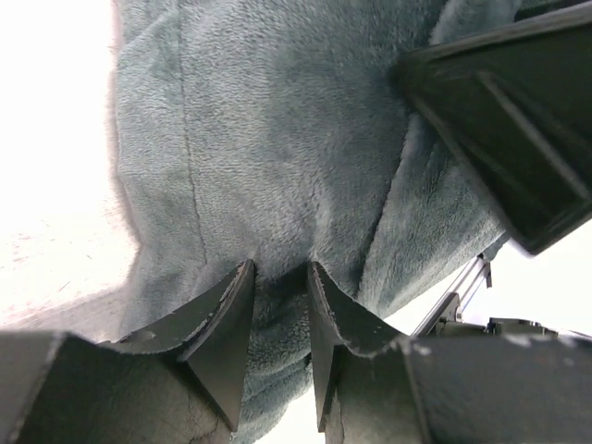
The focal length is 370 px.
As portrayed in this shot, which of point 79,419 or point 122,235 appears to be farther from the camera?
point 122,235

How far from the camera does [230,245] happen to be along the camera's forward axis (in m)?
0.16

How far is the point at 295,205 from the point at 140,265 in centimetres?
9.1

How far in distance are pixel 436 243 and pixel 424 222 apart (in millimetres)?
15

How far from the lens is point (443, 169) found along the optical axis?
0.546 ft

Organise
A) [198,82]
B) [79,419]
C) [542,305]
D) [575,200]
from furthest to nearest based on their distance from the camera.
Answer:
1. [542,305]
2. [198,82]
3. [575,200]
4. [79,419]

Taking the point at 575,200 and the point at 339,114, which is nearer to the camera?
the point at 575,200

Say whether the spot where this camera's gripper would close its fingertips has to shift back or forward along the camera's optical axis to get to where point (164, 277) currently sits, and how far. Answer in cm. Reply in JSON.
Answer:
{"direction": "forward", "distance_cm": 3.3}

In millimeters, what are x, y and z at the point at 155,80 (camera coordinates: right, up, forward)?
(-60, 64, 157)

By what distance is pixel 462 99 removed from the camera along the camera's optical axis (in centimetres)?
12.0

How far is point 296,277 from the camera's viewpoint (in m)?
0.16

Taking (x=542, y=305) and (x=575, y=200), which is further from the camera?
(x=542, y=305)

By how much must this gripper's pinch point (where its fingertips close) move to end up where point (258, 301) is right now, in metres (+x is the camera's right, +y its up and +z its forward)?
(-0.010, -0.015, 0.007)

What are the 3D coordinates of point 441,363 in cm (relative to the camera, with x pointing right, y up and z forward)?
(1.3, -1.2, 3.2)

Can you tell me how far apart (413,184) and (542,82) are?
0.07 meters

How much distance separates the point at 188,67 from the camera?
0.15 m

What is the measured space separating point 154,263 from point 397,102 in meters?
0.14

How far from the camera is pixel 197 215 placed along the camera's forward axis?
0.16 meters

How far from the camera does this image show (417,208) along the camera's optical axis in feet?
0.56

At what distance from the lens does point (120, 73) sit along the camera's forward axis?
169 millimetres

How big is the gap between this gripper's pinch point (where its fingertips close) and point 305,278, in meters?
0.02

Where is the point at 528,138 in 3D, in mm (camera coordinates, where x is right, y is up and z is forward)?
(71, 27, 109)

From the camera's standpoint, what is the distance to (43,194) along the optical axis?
15.5 centimetres

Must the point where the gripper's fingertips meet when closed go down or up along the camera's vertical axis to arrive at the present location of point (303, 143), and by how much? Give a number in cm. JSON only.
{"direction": "up", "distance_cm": 5.1}

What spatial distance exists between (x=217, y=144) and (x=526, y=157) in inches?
4.42

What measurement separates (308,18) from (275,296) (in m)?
0.11

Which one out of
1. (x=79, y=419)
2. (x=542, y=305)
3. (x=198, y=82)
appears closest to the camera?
(x=79, y=419)
